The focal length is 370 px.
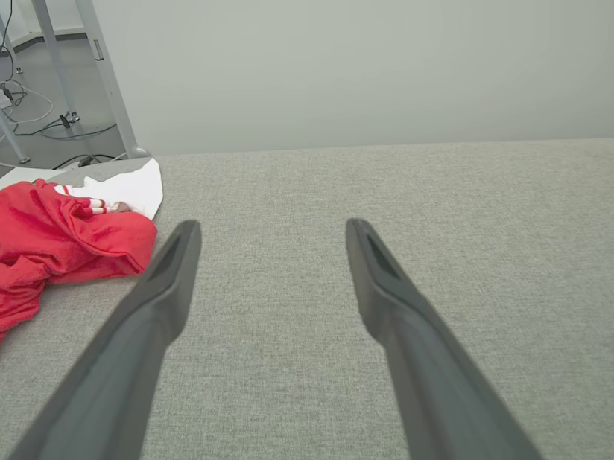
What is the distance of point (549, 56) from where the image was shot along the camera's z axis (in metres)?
0.60

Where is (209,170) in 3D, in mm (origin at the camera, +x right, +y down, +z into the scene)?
(-114, -71, 414)

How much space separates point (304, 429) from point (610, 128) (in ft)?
2.56

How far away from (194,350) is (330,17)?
0.53 m

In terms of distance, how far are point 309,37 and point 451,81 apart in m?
0.25

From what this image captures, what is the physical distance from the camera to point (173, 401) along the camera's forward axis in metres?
0.22

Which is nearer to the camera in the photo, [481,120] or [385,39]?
[385,39]

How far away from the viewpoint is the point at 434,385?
0.07 meters

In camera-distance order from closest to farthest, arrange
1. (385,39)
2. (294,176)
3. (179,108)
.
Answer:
(294,176) → (385,39) → (179,108)

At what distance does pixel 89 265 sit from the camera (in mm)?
272

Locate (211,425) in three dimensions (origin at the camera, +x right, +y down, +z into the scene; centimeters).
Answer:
(-5.4, 11.2, 20.8)

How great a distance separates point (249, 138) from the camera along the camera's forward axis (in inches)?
27.18

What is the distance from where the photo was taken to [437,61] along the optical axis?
0.60 m

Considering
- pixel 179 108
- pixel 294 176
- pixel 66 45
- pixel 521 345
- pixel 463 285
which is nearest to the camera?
pixel 521 345

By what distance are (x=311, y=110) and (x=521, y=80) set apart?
347 mm

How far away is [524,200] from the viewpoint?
355 millimetres

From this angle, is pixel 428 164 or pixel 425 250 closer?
pixel 425 250

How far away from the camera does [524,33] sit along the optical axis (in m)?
0.58

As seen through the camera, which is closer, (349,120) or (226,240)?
(226,240)

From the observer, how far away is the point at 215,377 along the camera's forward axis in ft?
0.74

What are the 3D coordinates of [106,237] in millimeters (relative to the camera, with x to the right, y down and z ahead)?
(-150, 6, 256)

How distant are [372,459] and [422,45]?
58.5 centimetres

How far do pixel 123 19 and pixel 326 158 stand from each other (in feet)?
1.39
